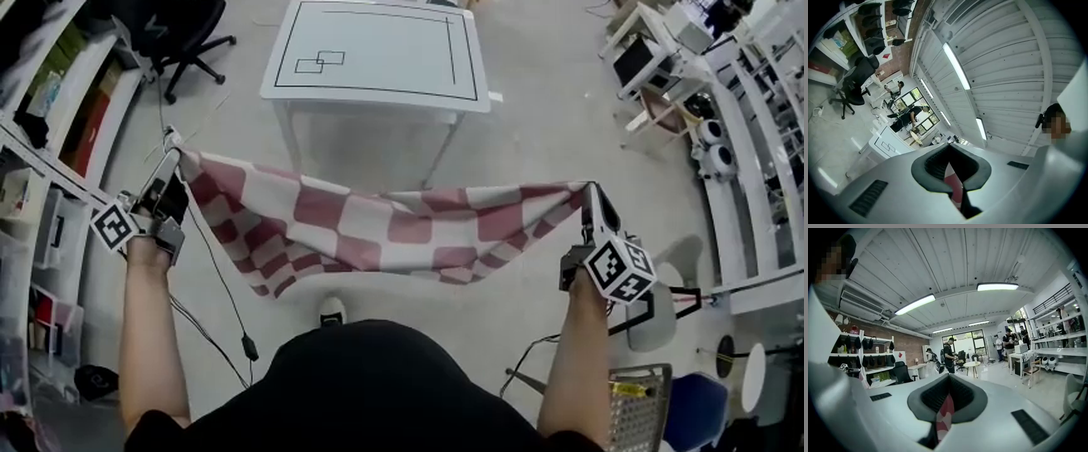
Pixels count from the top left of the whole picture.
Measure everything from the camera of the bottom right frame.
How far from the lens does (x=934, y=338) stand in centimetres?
563.0

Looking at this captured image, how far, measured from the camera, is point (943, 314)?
309.5 cm

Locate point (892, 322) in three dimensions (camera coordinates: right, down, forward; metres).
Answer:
(-2.925, -0.994, 2.771)

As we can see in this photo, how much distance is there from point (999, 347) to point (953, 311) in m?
3.65

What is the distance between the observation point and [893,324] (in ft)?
7.66

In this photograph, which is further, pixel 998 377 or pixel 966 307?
pixel 966 307

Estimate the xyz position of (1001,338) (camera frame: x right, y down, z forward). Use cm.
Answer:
(446.0, -28.8, 478.8)

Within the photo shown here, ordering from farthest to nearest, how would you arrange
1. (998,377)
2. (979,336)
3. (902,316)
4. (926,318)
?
(979,336) > (926,318) > (902,316) > (998,377)

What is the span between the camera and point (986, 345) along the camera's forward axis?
4.80 metres

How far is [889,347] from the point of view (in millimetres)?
1810

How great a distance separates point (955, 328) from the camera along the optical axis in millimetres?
5389

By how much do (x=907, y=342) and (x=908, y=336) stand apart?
380 millimetres

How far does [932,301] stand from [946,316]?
1303 mm

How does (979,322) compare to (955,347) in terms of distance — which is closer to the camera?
(979,322)

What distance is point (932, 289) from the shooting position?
161.9cm

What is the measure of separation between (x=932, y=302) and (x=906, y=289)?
0.99 m

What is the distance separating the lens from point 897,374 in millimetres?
1731
